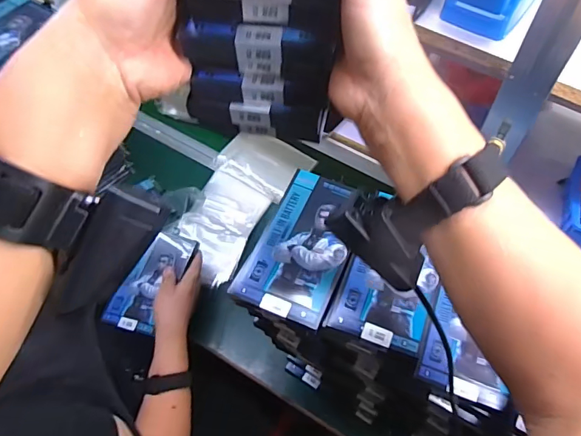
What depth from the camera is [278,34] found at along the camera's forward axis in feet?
0.92

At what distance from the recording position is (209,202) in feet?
2.92

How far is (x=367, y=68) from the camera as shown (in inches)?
9.57

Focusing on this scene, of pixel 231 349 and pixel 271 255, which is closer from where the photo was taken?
pixel 271 255

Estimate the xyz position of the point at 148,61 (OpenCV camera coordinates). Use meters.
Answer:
(-0.082, -0.093, 0.271)

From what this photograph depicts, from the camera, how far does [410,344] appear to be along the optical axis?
0.41 metres

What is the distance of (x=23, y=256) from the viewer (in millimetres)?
250

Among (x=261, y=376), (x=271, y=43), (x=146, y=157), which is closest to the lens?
(x=271, y=43)

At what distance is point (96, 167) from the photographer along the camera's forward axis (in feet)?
0.90

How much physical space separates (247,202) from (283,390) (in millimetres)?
355

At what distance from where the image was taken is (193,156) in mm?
1003

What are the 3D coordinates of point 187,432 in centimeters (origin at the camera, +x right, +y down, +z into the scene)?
(-14.2, 30.6, 65.8)

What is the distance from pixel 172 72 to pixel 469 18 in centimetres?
29.3

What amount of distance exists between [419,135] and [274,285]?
0.26 m

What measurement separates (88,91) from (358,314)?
300mm

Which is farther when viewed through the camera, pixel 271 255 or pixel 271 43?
pixel 271 255

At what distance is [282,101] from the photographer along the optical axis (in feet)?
1.03

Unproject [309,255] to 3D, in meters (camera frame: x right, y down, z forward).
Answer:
(0.022, 0.039, 0.466)

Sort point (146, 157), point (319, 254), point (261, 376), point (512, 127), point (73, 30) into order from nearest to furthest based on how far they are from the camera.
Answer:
1. point (73, 30)
2. point (512, 127)
3. point (319, 254)
4. point (261, 376)
5. point (146, 157)

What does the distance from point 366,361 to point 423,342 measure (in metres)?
0.11

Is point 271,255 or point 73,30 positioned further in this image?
point 271,255

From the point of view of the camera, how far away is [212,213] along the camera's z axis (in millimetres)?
882

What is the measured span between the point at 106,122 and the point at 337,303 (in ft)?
0.89
